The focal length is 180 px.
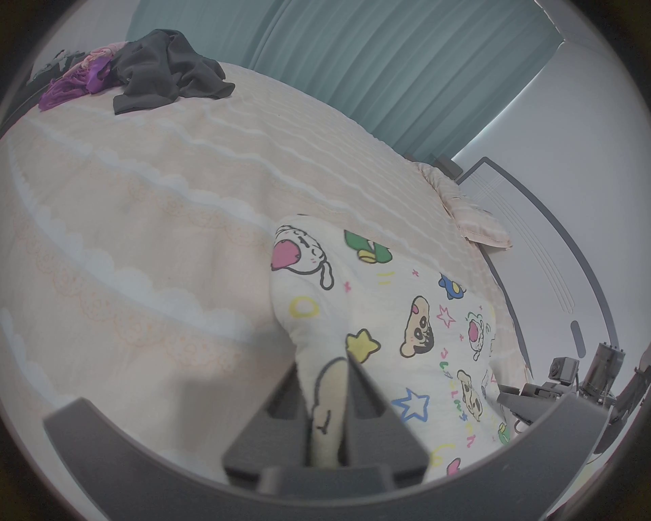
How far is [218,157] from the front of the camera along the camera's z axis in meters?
0.139

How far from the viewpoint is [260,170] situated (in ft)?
0.521

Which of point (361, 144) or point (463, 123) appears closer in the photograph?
point (361, 144)

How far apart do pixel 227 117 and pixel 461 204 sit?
2.924 ft

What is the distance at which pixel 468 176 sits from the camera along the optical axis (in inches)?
38.59

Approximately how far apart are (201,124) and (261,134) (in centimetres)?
8.1

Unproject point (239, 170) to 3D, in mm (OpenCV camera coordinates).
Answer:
(-80, -84, 143)

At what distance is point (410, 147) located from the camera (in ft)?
4.089

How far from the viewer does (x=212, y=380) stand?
6.3 cm

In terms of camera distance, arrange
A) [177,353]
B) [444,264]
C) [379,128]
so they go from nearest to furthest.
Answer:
1. [177,353]
2. [444,264]
3. [379,128]

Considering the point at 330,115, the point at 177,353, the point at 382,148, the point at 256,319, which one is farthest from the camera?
the point at 382,148

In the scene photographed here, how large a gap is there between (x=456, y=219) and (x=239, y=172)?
0.809 metres

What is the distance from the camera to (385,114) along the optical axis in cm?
102.1

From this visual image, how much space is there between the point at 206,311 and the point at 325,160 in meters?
0.266

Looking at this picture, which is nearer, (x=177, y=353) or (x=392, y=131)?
(x=177, y=353)

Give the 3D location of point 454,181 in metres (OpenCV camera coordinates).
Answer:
(0.993, -0.608, 1.088)

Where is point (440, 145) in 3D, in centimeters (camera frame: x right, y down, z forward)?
(100.8, -100.8, 118.0)

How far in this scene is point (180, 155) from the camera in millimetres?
116

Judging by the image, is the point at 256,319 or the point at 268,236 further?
the point at 268,236

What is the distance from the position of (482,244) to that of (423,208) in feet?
2.303

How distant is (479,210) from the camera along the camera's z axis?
26.97 inches

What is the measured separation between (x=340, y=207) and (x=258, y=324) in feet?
0.500

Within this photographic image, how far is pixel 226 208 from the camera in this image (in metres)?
0.116
